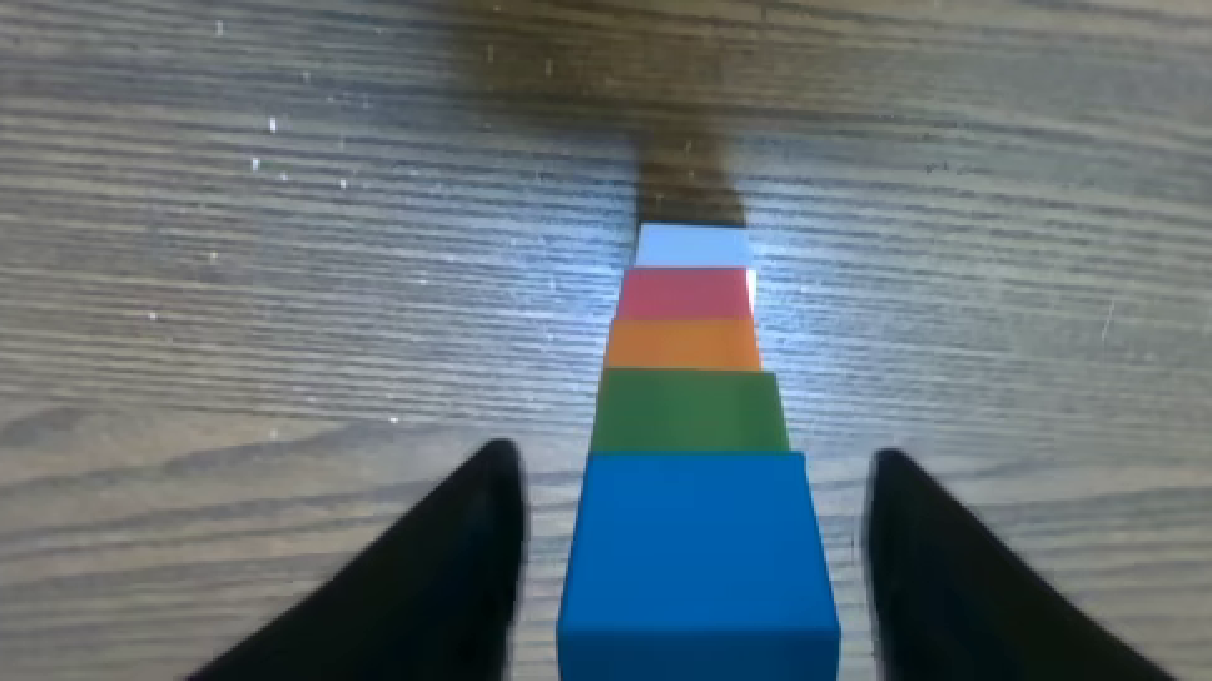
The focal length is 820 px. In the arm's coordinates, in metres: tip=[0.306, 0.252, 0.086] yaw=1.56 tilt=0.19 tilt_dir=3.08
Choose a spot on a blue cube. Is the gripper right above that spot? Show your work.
Blue cube: at (694, 562)
Where the gripper would land: (693, 302)
Offset right in the image: about 0.000 m
Offset up in the image: about 0.008 m (as if seen from straight overhead; perspective puts the point's pixel below the landing spot)
Image right, in the arm's axes = (cos(yaw), sin(yaw)) = (cos(1.56), sin(1.56)) = (0.011, 1.000)
Image up, in the arm's axes = (-sin(yaw), cos(yaw)) = (-1.000, 0.011)
Move = offset right * image right + offset up * image up = 0.000 * (0.011, 1.000) + 0.008 * (-1.000, 0.011) = (-0.008, 0.000) m
New position = tip + move = (0.306, 0.252) + (-0.008, 0.000) = (0.298, 0.252) m
Distance to move = sqrt((-0.008)^2 + 0.000^2) = 0.008 m
Lined up (within 0.02 m)? 0.008 < 0.02, so yes
